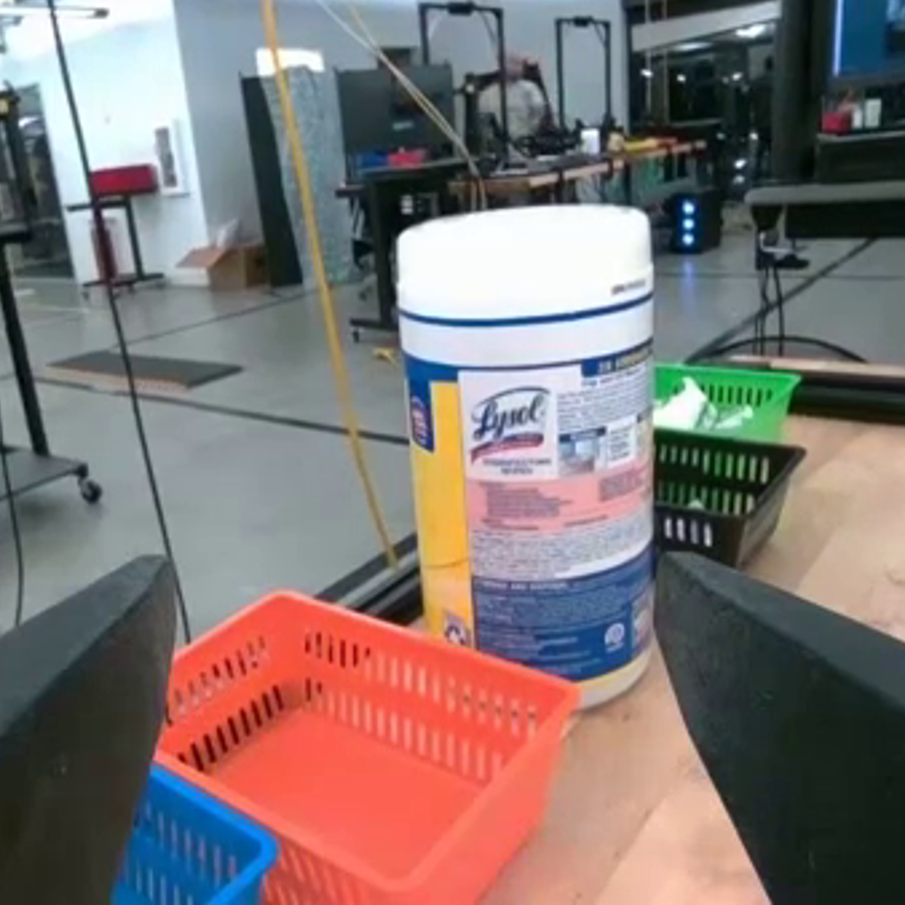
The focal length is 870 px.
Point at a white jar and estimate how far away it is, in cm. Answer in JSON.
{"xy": [528, 437], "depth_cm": 33.7}
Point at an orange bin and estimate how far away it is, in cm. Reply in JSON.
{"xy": [352, 729], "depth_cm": 38.4}
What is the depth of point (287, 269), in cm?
572.1
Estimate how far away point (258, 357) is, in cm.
416.1
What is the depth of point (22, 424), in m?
3.24
